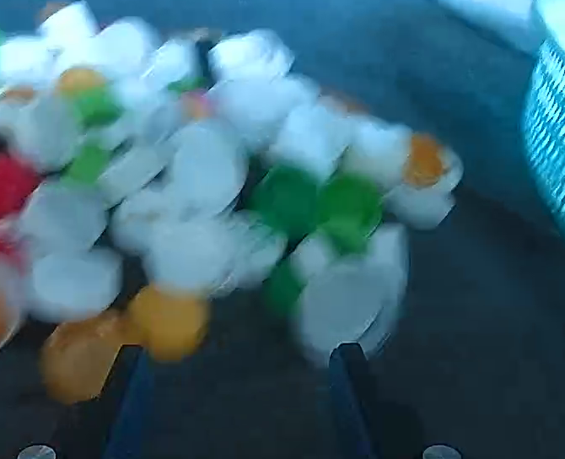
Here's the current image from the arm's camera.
Is point <398, 158> more in the foreground than point <373, 412>? Write 1 for yes and 0 for no. 0
Which is nearer to us in this shot, point <493, 374> or point <502, 134>? point <493, 374>
the depth at point <414, 237>? ~268 mm
Which one is closer to the lens, point <126, 391> or point <1, 63>, in this image? point <126, 391>
